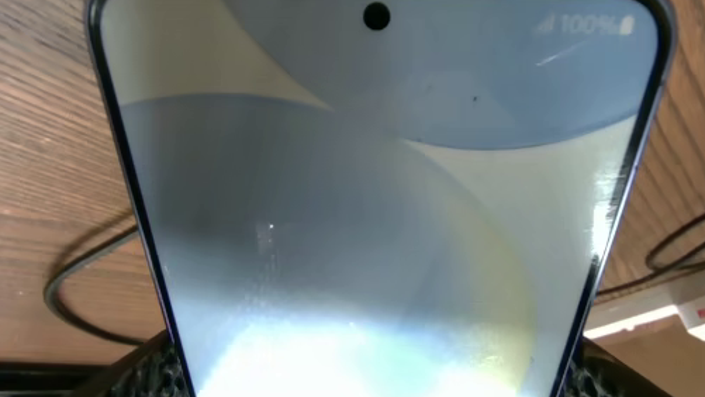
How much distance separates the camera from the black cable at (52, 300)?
roughly 0.229 m
